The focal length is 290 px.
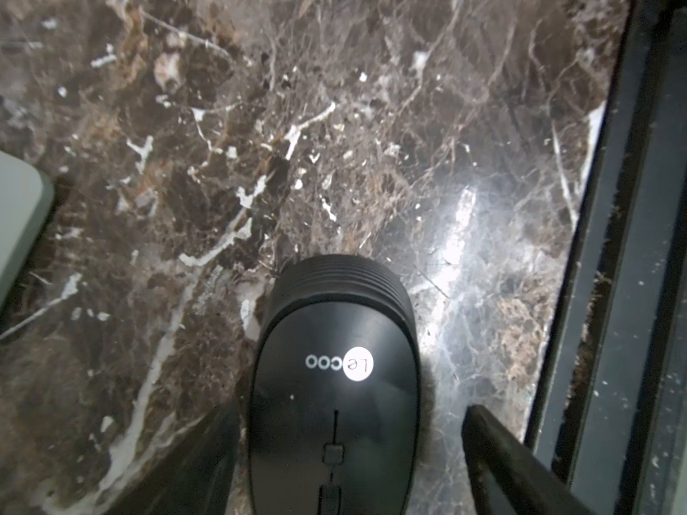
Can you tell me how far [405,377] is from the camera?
9.4cm

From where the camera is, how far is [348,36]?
0.420 feet

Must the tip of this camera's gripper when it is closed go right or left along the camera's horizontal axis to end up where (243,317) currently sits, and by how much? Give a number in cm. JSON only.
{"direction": "left", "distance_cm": 4.2}

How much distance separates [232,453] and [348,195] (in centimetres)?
9.7

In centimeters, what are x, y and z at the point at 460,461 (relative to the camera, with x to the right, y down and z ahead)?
(4.7, 7.7, 11.6)

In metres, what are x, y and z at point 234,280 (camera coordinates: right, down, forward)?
(-0.044, 0.009, 0.118)

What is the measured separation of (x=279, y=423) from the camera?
0.302 ft

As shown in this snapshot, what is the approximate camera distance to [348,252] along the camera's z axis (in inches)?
4.75

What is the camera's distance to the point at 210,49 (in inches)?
4.95

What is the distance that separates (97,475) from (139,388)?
0.033 m

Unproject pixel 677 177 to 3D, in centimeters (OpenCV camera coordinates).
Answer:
(15.0, -3.4, 12.7)

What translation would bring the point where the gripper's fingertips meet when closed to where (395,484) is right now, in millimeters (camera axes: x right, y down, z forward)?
(16, 21, 1)

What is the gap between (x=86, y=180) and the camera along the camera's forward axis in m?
0.120

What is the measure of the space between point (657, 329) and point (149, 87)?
0.237 m

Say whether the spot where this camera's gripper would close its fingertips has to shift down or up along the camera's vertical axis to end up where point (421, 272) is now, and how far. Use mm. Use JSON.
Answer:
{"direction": "up", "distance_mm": 44}

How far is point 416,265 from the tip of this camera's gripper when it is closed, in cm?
6.1

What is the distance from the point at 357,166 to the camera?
0.124 m

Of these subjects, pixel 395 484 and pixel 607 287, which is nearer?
pixel 395 484

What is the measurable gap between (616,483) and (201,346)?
0.177 metres

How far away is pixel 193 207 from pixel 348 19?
103mm

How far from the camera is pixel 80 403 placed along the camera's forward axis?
0.371ft

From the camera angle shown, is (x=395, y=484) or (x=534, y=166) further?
(x=534, y=166)

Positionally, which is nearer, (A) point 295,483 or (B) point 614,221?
(A) point 295,483

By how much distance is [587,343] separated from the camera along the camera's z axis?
0.121 m
